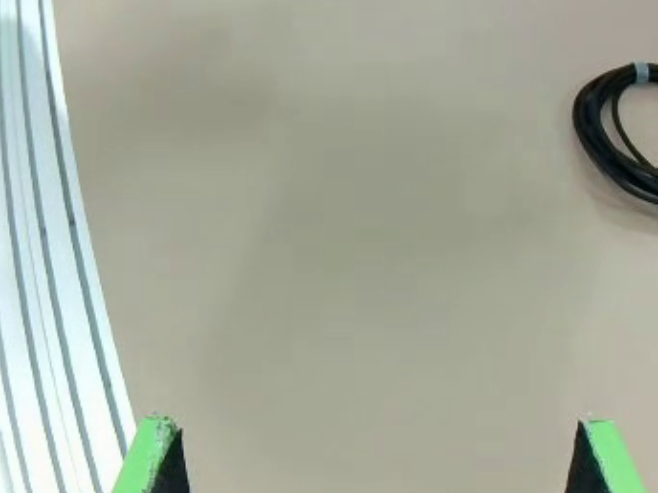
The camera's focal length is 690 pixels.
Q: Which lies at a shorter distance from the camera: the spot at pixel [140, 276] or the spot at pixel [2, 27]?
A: The spot at pixel [140, 276].
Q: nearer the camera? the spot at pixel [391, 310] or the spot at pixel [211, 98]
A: The spot at pixel [391, 310].
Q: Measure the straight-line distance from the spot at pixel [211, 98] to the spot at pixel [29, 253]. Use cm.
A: ~25.0 cm.
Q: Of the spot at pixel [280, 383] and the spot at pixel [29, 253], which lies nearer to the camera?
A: The spot at pixel [280, 383].
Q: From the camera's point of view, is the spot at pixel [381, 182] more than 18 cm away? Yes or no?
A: Yes.
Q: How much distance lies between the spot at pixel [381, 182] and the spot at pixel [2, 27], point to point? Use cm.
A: ~58.3 cm.
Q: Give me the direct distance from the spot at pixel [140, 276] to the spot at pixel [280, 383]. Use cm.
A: ~11.6 cm.
